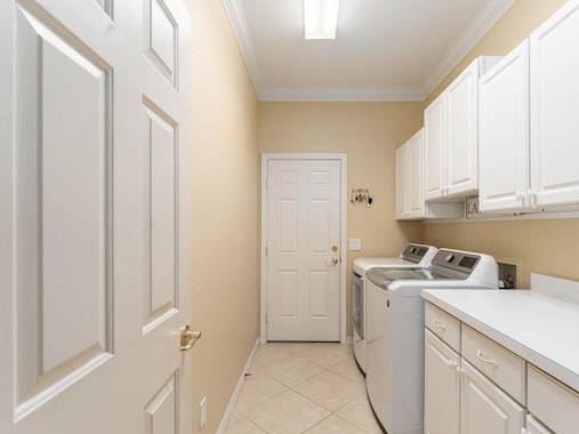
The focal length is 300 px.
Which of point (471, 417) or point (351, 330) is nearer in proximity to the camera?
point (471, 417)

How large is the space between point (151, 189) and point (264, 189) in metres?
2.58

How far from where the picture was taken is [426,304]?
1.60 m

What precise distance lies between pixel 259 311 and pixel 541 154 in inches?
110

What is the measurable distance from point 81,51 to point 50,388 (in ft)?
1.71

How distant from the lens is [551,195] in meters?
1.17

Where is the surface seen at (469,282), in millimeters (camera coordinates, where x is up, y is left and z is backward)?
(-386, -1062, -1703)

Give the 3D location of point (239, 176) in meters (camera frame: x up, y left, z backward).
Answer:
(0.31, 0.38, -2.38)

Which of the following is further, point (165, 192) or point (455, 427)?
point (455, 427)

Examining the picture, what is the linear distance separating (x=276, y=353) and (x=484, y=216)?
224 centimetres

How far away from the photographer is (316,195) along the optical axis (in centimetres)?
332

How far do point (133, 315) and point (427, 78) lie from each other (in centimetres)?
330

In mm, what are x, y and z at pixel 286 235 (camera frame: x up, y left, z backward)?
(-210, 25, -3330)

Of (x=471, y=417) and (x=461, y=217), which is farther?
(x=461, y=217)

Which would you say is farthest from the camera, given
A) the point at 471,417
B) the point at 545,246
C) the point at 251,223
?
the point at 251,223

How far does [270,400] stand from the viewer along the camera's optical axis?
2177 mm

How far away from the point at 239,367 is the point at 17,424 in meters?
2.11

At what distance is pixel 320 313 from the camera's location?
3.26 metres

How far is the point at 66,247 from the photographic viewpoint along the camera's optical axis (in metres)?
0.50

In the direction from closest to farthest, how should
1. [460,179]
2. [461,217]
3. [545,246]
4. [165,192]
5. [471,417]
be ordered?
[165,192]
[471,417]
[545,246]
[460,179]
[461,217]

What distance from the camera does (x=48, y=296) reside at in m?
0.46

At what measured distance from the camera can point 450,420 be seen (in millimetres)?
1300

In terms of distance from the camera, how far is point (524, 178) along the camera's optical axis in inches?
51.0
